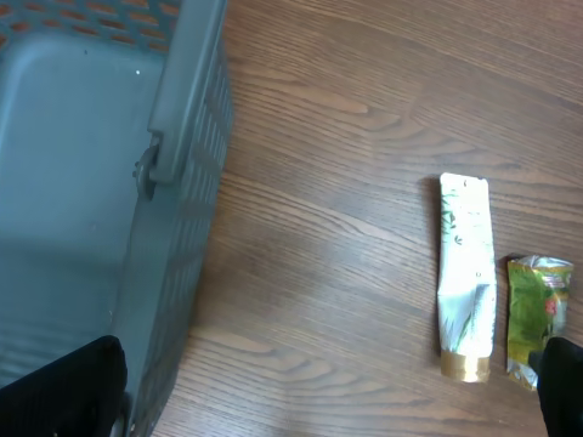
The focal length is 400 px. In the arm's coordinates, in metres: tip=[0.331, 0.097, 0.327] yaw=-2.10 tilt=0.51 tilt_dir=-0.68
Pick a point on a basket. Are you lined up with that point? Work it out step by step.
Basket: at (85, 103)
Spot straight below the gripper: (298, 265)
Error right in the picture ≈ -0.223 m
Error up in the picture ≈ 0.167 m
Picture right, in the arm's axes = (cos(yaw), sin(yaw)) = (cos(-2.10), sin(-2.10)) = (-0.505, -0.863)
Picture up, in the arm's axes = (-sin(yaw), cos(yaw)) = (0.863, -0.505)
Move = error right * picture right + error up * picture up = -0.223 * (-0.505, -0.863) + 0.167 * (0.863, -0.505) = (0.257, 0.108) m
Goal = tip + move = (0.331, 0.097) + (0.257, 0.108) = (0.588, 0.205) m
Distance to move = sqrt(0.257^2 + 0.108^2) = 0.279 m
Lined up (within 0.02 m)? 0.279 >= 0.02, so no
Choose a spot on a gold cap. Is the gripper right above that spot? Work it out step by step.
Gold cap: at (463, 368)
Spot straight below the gripper: (298, 265)
Error right in the picture ≈ 0.163 m
Error up in the picture ≈ -0.099 m
Picture right, in the arm's axes = (cos(yaw), sin(yaw)) = (cos(-2.10), sin(-2.10)) = (-0.505, -0.863)
Picture up, in the arm's axes = (-sin(yaw), cos(yaw)) = (0.863, -0.505)
Move = error right * picture right + error up * picture up = 0.163 * (-0.505, -0.863) + (-0.099) * (0.863, -0.505) = (-0.168, -0.091) m
Goal = tip + move = (0.331, 0.097) + (-0.168, -0.091) = (0.163, 0.006) m
Distance to move = sqrt((-0.168)^2 + (-0.091)^2) = 0.191 m
Lined up (within 0.02 m)? 0.191 >= 0.02, so no
